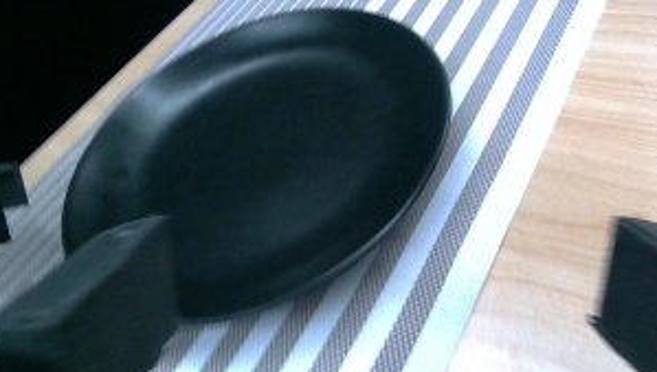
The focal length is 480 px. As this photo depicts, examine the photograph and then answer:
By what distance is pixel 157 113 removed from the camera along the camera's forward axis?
307mm

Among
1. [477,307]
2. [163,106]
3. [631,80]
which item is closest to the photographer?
[477,307]

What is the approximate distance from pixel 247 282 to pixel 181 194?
84 millimetres

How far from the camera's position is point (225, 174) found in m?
0.26

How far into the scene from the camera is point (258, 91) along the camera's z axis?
0.30m

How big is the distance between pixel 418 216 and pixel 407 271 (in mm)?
28

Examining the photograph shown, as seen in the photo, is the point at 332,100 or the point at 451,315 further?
the point at 332,100

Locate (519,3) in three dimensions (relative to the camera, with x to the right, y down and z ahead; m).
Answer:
(0.115, -0.110, 0.287)

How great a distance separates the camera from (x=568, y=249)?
0.18 meters

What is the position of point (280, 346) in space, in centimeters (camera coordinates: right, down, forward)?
(-2.0, 6.6, 19.6)

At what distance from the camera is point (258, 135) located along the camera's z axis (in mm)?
276

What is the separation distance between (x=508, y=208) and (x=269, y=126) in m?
0.14

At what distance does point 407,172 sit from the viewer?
0.674 ft

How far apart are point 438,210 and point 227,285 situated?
0.10 metres

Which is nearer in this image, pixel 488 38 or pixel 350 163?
pixel 350 163

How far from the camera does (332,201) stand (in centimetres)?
22.5

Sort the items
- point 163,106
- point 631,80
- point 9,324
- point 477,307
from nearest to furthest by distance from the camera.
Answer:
1. point 9,324
2. point 477,307
3. point 631,80
4. point 163,106

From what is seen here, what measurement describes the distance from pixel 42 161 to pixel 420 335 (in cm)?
30.2

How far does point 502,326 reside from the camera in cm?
17.1

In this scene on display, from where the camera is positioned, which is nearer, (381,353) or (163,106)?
(381,353)

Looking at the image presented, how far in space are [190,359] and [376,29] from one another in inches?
7.69

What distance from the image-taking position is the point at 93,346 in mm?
64

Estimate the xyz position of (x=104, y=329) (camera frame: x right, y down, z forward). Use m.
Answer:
(-0.031, 0.020, 0.067)
